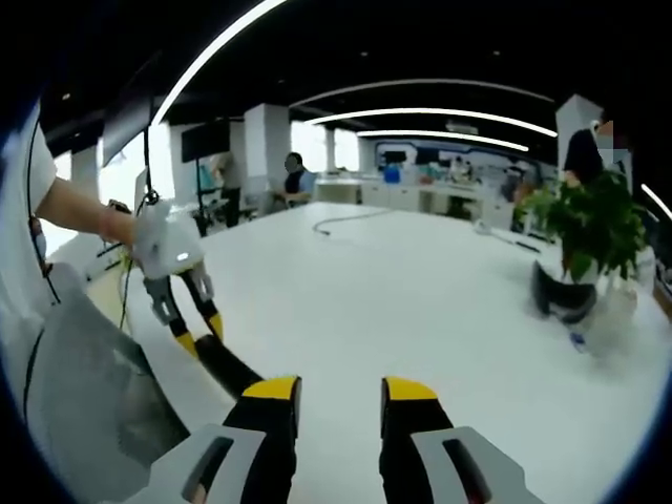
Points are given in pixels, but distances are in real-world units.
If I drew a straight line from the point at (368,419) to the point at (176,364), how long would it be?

Straight line: 0.267 meters.

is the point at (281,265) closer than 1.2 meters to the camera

yep

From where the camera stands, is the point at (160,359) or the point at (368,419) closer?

The point at (368,419), I think.

